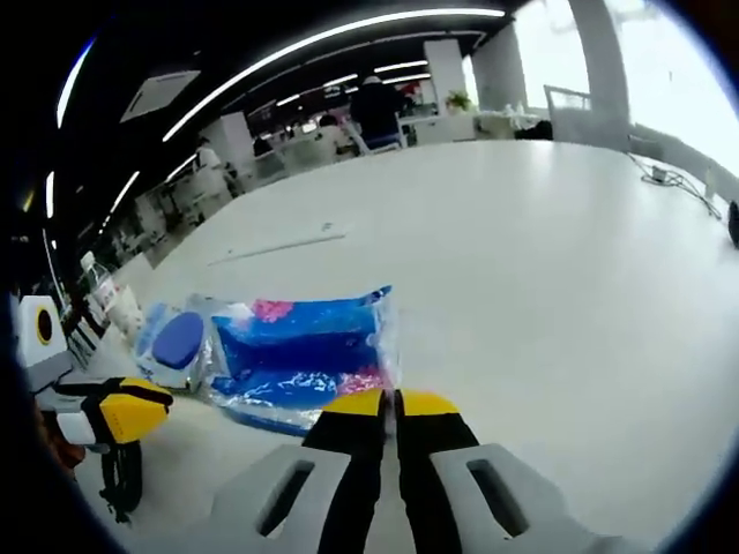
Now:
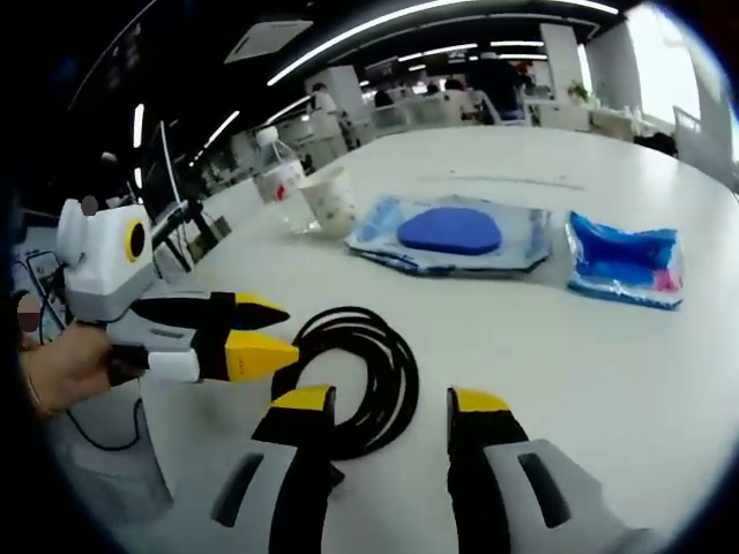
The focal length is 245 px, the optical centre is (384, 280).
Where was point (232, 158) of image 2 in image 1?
[137, 222]
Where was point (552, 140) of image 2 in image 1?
[373, 168]
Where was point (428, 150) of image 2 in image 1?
[244, 218]
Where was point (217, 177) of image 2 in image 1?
[124, 244]
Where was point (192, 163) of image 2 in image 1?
[101, 230]
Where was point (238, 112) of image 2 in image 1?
[138, 172]
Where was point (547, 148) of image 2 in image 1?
[355, 183]
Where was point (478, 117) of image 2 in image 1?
[353, 148]
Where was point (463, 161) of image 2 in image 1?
[254, 230]
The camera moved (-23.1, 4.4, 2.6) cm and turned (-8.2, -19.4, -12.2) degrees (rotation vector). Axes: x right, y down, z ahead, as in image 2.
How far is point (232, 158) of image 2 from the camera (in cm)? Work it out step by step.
Match in image 1: (137, 222)
Lens distortion: too large to triangulate
Depth by eye: about 416.8 cm
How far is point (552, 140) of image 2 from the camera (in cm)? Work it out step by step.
Match in image 1: (373, 168)
Lens distortion: too large to triangulate
Depth by eye: about 45.8 cm
